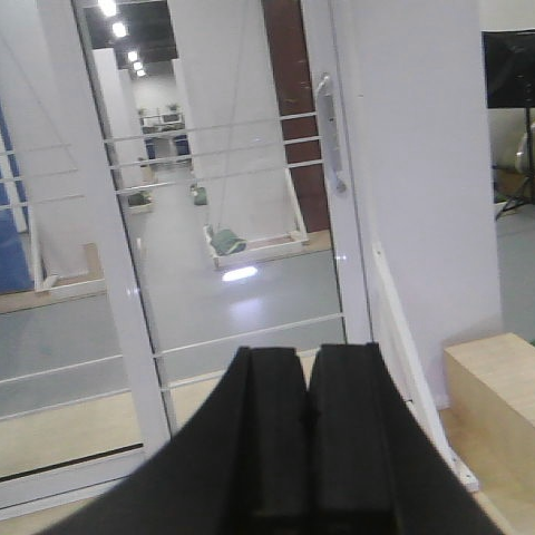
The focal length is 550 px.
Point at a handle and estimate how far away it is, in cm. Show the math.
Pixel: (324, 89)
Endpoints: (322, 79), (338, 193)
Apparent size = √((338 - 322)² + (193 - 79)²) = 115 px
True size ≈ 29.9 cm
Depth = focal length × true size / apparent size = 550 × 29.9 / 115 = 143.0 cm
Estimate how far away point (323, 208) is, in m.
1.50
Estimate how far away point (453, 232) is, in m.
1.63
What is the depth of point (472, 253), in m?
1.67
